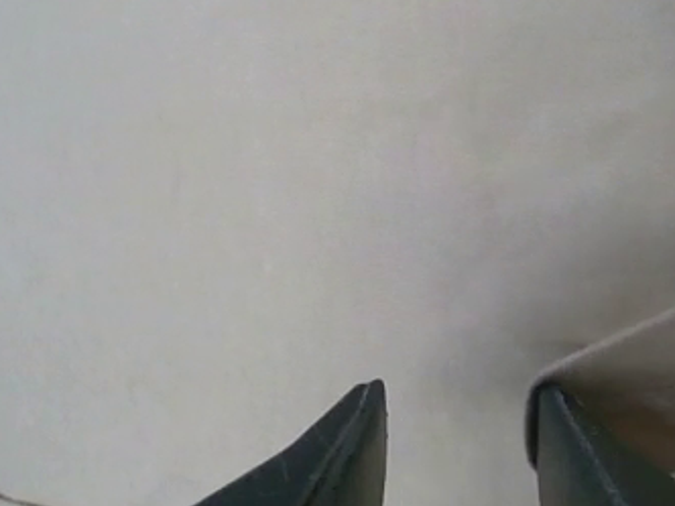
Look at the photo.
[request] which of point <385, 352> and point <92, 141> does the camera see from farther away
[reply] point <92, 141>
[request] distance camera point <68, 255>
In metres, please.
[reply] 0.251
[request] how far away is point <190, 395> from the camera in this shot
In metres, please.
[reply] 0.233
[request] Which one is deeper in the image, point <488, 185> or point <560, 454>?
[reply] point <488, 185>
